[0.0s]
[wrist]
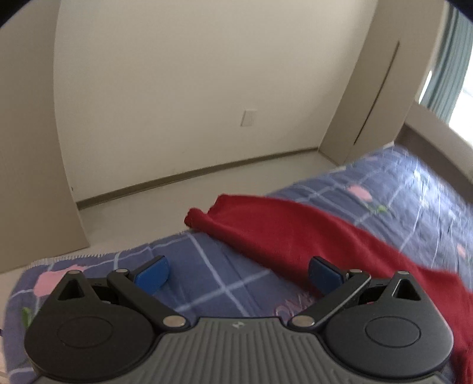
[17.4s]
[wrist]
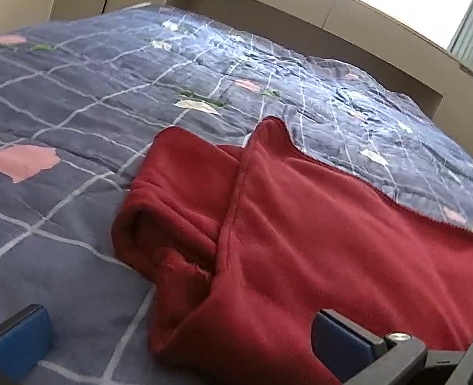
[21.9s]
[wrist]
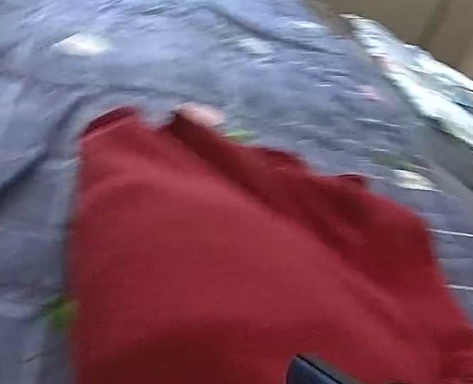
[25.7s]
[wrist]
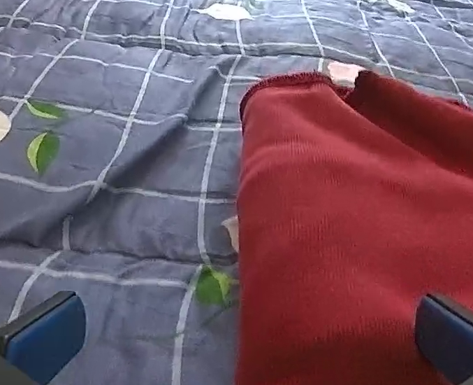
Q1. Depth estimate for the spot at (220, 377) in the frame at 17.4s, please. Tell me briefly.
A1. Maybe 146 mm.

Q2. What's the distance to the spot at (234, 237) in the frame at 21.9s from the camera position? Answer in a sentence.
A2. The depth is 237 mm.

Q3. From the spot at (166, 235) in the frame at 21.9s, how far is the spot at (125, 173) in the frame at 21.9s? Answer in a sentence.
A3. They're about 51 mm apart.

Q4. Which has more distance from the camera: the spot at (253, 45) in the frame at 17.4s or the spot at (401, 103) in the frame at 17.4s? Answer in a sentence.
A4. I'd go with the spot at (401, 103) in the frame at 17.4s.

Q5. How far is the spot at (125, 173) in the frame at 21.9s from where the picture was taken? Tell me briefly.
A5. 261 mm, roughly.

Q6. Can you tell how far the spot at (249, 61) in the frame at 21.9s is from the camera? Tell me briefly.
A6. 612 mm.

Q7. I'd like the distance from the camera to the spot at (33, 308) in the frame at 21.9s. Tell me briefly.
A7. 230 mm, roughly.

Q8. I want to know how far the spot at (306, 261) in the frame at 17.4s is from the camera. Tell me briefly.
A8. Estimated at 228 mm.

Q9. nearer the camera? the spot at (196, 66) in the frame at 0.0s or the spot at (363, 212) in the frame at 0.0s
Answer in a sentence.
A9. The closer one is the spot at (363, 212) in the frame at 0.0s.

